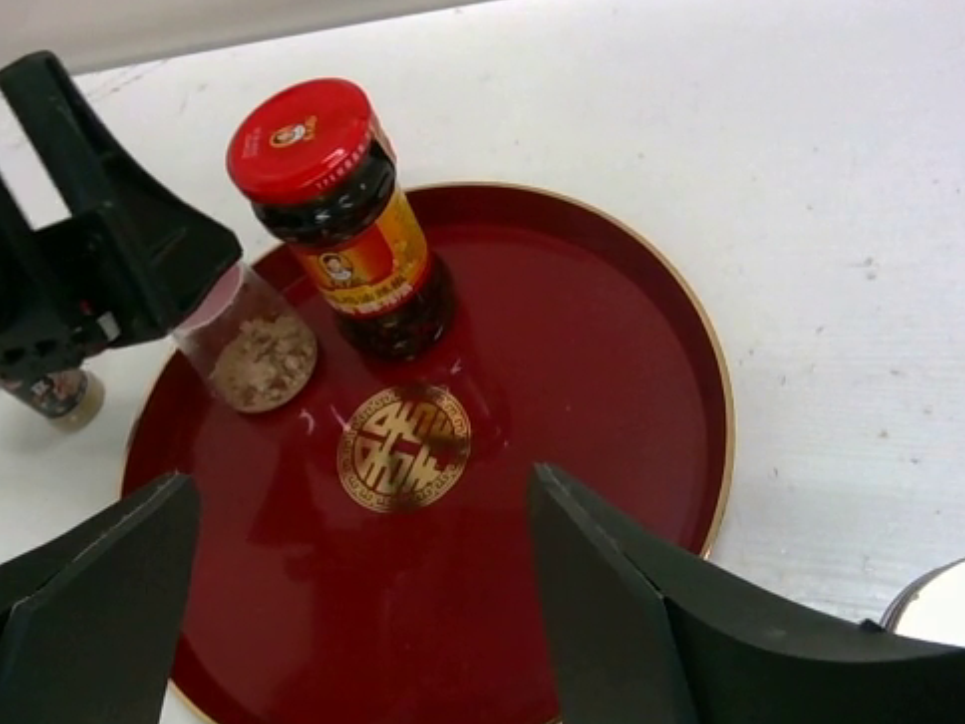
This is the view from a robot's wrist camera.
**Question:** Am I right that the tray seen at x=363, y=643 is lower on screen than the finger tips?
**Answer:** yes

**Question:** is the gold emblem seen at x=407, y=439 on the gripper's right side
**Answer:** yes

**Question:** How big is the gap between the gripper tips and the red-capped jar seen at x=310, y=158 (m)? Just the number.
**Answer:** 0.195

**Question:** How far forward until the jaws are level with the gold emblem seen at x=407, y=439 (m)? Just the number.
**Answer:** 0.148

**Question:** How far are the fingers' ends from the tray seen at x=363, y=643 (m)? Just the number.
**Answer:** 0.217

